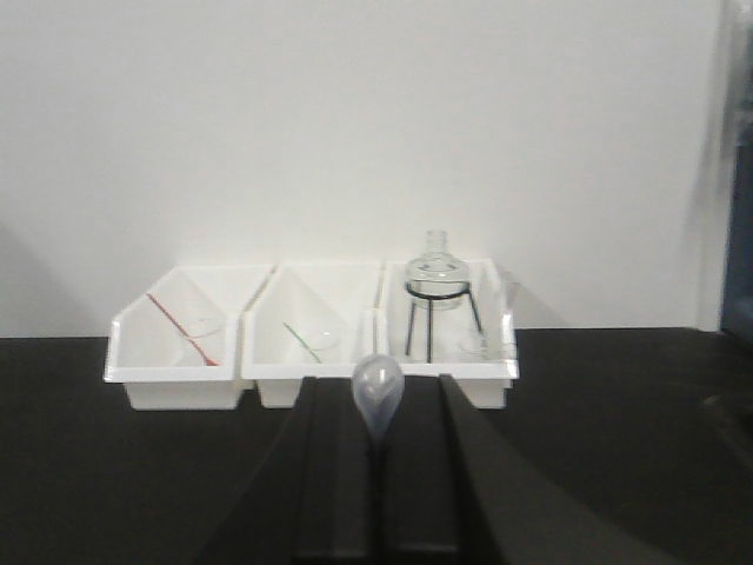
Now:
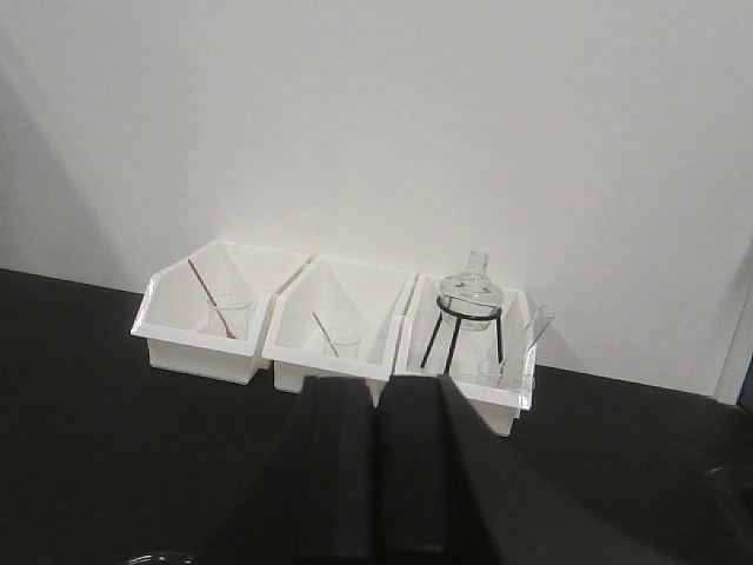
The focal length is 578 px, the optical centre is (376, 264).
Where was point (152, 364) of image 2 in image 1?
[134, 408]
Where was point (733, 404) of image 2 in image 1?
[716, 330]
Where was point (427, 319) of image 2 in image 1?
[401, 307]
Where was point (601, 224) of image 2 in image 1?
[555, 178]
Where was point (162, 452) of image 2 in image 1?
[156, 496]
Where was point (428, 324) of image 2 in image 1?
[403, 311]
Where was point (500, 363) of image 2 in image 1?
[481, 336]
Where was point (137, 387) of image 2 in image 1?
[120, 435]
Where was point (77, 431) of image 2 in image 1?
[64, 493]
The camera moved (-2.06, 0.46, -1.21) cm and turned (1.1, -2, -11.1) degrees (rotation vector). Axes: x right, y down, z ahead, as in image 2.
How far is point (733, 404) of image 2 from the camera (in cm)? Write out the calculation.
Same point in image 1: (716, 330)
Lens distortion: small
With the camera's turn undone = (716, 330) rotated by (-1.1, 2, 11.1) degrees = (724, 411)
Disparity in x = 724 - 733 = -9 px, too small to triangulate
Depth ≈ 81.0 cm
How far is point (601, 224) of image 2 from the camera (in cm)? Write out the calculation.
Same point in image 1: (555, 178)
Lens distortion: small
With the camera's turn undone = (555, 178) rotated by (-1.1, 2, 11.1) degrees = (589, 227)
Disparity in x = 589 - 601 = -12 px
Pixels from centre = 589 - 376 = 213 px
Depth = (focal length · move right - pixels from centre · move ahead) / disparity = (578 · (-2.06) - 213 · (-1.21)) / (-12) = (-1190.68 - (-257.73)) / (-12) = -932.95 / (-12) = 77.7 cm
